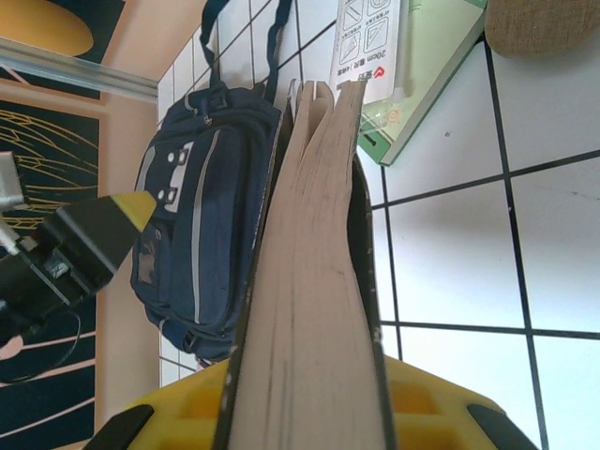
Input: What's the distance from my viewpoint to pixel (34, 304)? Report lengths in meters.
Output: 0.278 m
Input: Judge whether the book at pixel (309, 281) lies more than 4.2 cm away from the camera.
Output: yes
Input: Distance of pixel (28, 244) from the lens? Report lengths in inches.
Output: 10.7 in
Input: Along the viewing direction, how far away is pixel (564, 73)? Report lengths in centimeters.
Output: 21.8 cm
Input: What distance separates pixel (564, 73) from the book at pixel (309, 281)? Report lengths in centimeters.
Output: 23.5 cm
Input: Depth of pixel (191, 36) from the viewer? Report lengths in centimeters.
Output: 68.5 cm
